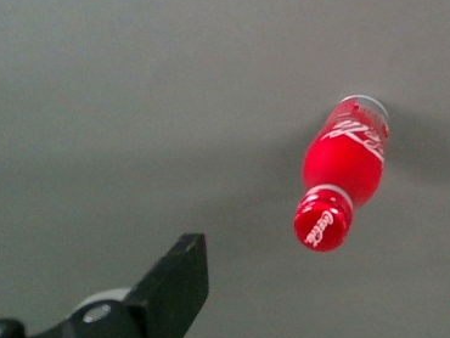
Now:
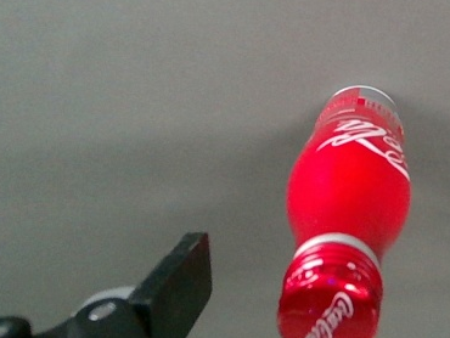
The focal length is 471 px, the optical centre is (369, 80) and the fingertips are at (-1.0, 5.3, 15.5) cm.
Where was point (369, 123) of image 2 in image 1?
[356, 123]
